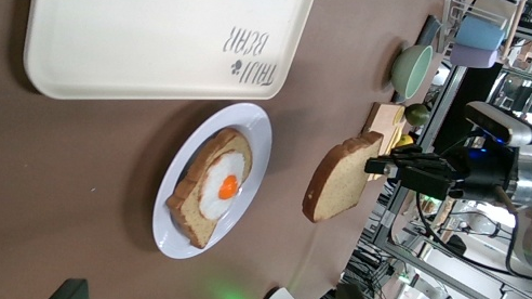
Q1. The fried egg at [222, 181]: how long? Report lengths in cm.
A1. About 8.8 centimeters

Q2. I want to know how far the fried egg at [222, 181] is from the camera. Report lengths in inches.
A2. About 20.0 inches

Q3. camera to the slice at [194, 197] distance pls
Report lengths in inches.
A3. About 19.0 inches

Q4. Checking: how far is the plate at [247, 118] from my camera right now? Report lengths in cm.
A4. About 53.3 centimeters

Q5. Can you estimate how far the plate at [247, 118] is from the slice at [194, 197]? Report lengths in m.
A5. About 0.123 meters

